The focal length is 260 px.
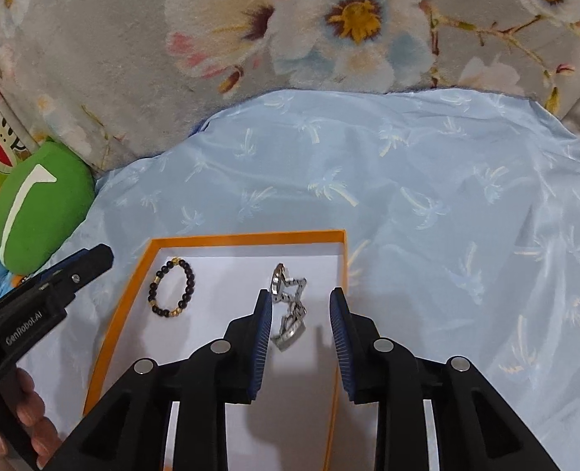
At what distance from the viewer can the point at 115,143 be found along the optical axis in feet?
1.351

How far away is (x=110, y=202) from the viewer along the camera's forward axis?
0.374 m

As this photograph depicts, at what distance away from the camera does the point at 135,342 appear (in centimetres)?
20.8

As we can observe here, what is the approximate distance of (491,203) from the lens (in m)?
0.191

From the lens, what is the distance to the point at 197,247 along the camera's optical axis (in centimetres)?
24.9

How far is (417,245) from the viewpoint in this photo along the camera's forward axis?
0.660 ft

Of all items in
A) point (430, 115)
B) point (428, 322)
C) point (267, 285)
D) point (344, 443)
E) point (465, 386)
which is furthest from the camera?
point (430, 115)

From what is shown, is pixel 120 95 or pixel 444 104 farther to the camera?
pixel 120 95

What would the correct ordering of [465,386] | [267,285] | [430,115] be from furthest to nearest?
[430,115]
[267,285]
[465,386]

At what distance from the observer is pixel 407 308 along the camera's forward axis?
172 mm

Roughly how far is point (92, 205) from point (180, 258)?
13.78 inches

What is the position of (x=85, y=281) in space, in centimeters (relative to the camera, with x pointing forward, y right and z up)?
(12.5, -13.2, -2.9)

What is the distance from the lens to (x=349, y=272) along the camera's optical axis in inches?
8.08

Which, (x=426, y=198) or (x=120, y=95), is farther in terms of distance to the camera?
(x=120, y=95)

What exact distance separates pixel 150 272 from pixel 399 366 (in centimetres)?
26.0

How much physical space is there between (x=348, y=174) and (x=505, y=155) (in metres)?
0.189

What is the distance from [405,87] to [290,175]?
0.733 ft

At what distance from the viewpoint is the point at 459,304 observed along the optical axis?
161mm

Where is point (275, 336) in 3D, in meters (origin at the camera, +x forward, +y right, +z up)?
(0.185, -0.011, -0.077)

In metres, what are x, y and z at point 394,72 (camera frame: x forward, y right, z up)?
(0.284, 0.143, 0.227)

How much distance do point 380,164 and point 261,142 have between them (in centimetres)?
15.3

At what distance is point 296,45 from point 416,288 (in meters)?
0.316

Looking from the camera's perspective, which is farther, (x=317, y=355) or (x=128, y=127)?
(x=128, y=127)
